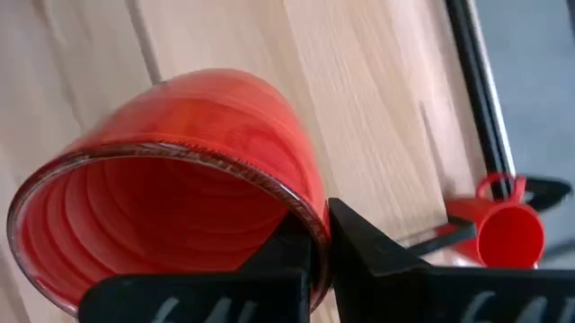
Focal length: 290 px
**Question:** Work out how far the point at column 255, row 178 is from the point at column 449, row 226. (Unit: inches) Digits only.
**Answer:** 8.7

**Question:** Check if the point at column 449, row 226 is closer to camera than the point at column 456, row 80.
**Answer:** yep

**Question:** How far off is the point at column 255, row 178 from whoever took this picture? (Unit: inches) Digits only.
**Answer:** 2.8

**Question:** What depth does the camera see the point at column 199, row 134 at? (Unit: inches) Digits only.
**Answer:** 2.9

